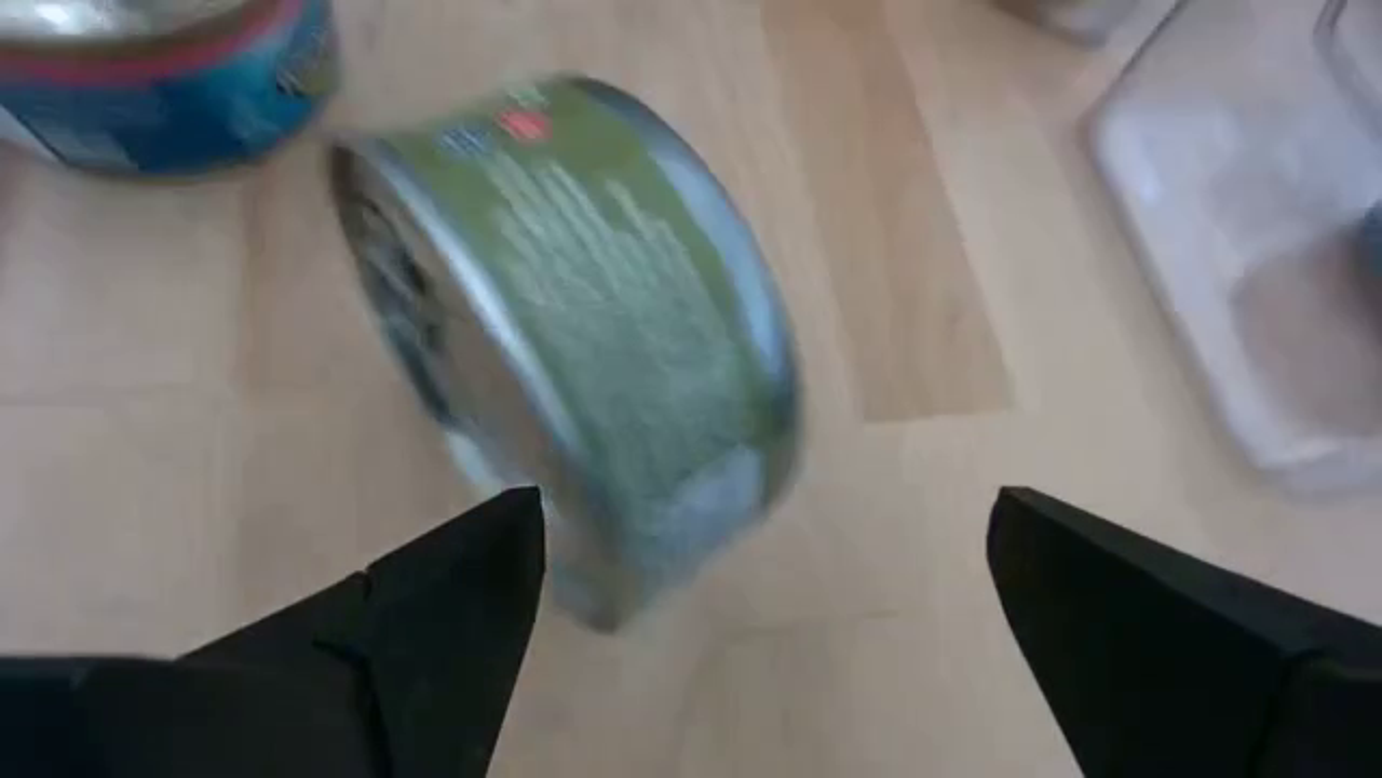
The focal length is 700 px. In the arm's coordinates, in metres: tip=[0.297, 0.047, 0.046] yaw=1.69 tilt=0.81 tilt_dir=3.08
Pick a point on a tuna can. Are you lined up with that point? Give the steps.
Tuna can: at (573, 292)
Going straight down, the gripper lands at: (761, 509)
Error right in the image ≈ -0.031 m
Error up in the image ≈ 0.015 m
Image right, in the arm's axes = (cos(yaw), sin(yaw)) = (cos(1.69), sin(1.69)) = (-0.119, 0.993)
Image up, in the arm's axes = (-sin(yaw), cos(yaw)) = (-0.993, -0.119)
Move = error right × image right + error up × image up = -0.031 × (-0.119, 0.993) + 0.015 × (-0.993, -0.119) = (-0.011, -0.033) m
New position = tip + move = (0.297, 0.047) + (-0.011, -0.033) = (0.286, 0.014) m
Distance to move = √((-0.011)² + (-0.033)²) = 0.035 m
Lined up (within 0.02 m)? 0.035 ≥ 0.02, so no
